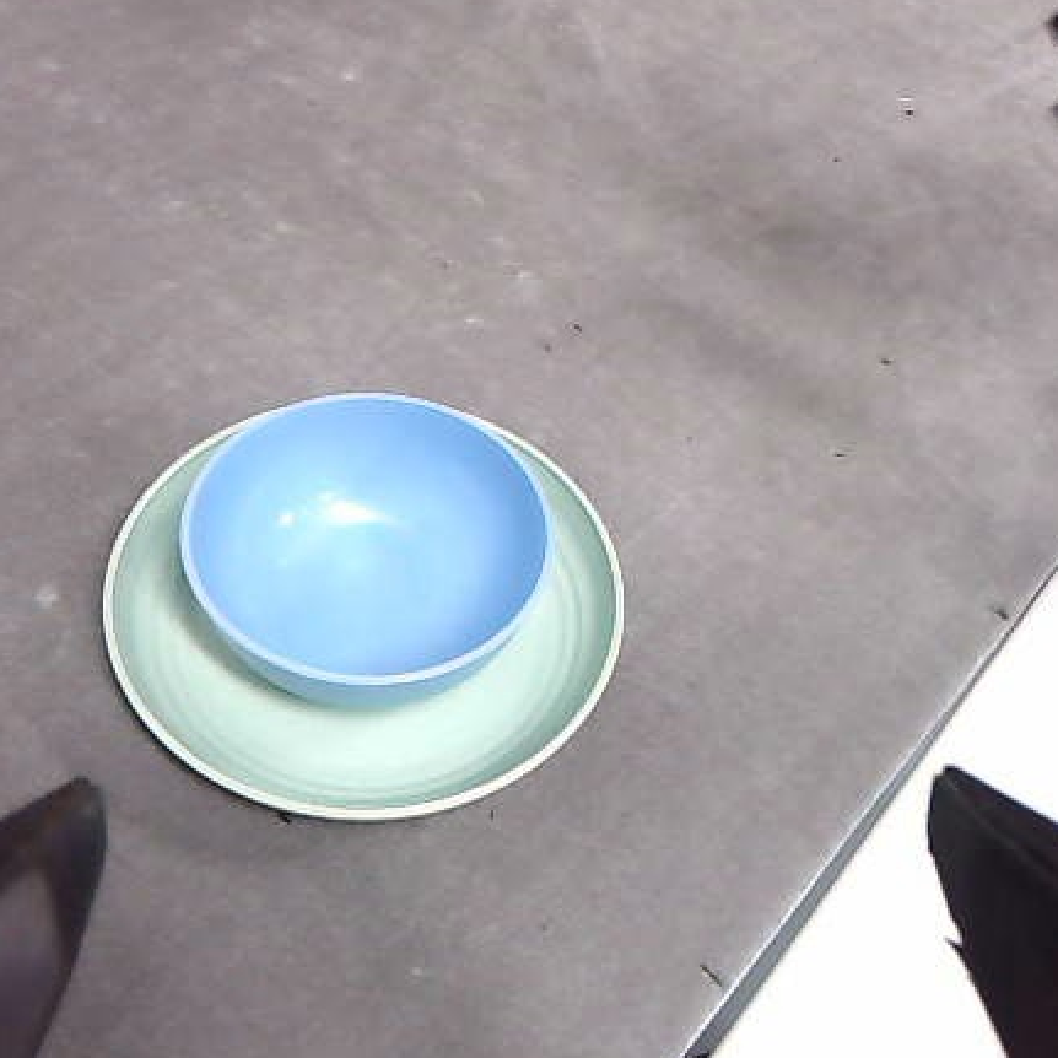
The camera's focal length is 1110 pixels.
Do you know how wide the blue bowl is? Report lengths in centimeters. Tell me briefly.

Maybe 14.1 cm.

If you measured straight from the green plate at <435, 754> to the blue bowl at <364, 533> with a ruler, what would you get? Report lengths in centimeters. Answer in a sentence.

It's about 10.5 cm.

